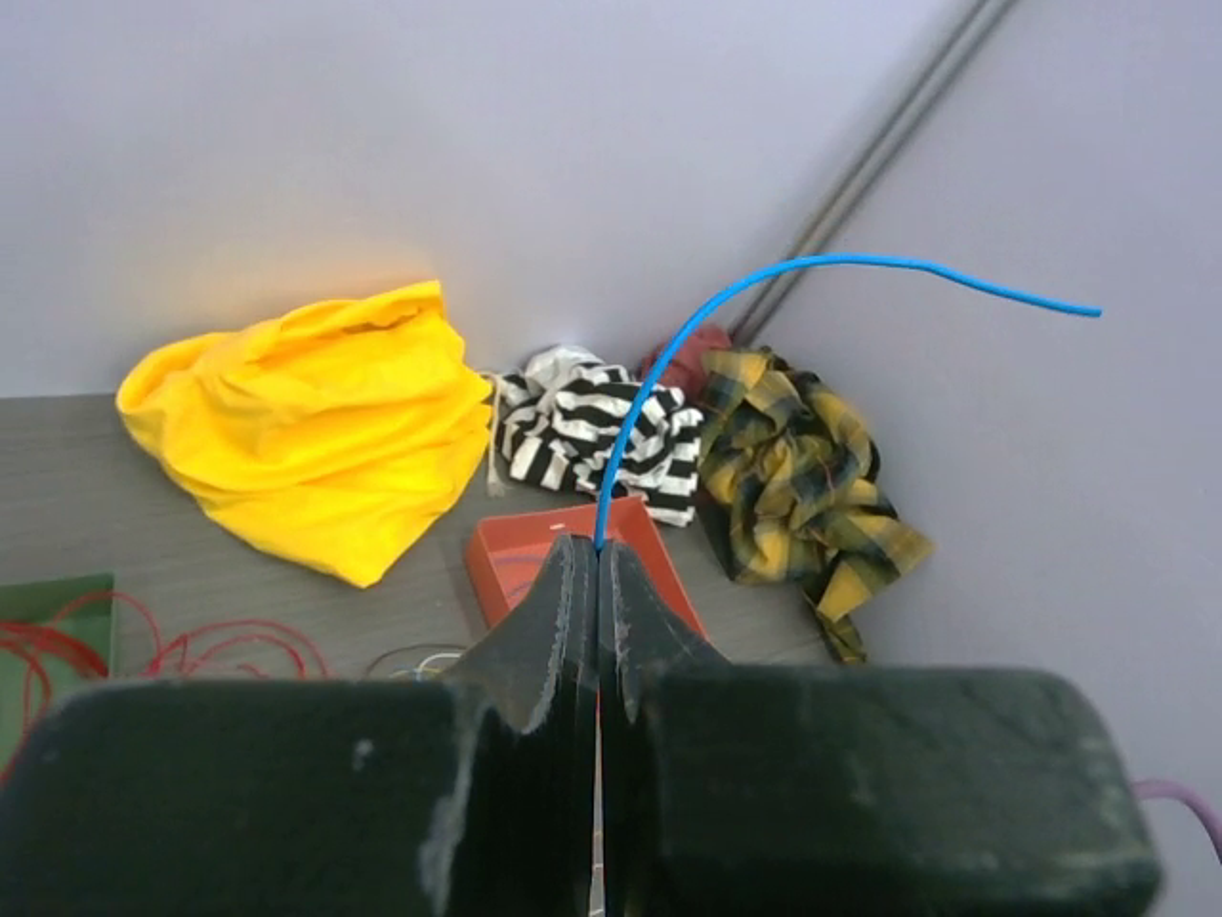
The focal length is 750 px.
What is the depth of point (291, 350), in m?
0.618
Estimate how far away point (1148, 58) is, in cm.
59.8
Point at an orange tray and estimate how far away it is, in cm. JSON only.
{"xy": [506, 549], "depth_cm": 74.6}
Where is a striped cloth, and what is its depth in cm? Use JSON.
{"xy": [566, 405], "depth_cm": 80.0}
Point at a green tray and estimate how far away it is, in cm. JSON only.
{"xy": [31, 602], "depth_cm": 52.2}
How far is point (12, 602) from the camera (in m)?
0.515
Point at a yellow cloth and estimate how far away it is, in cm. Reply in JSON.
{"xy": [325, 428], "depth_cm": 64.6}
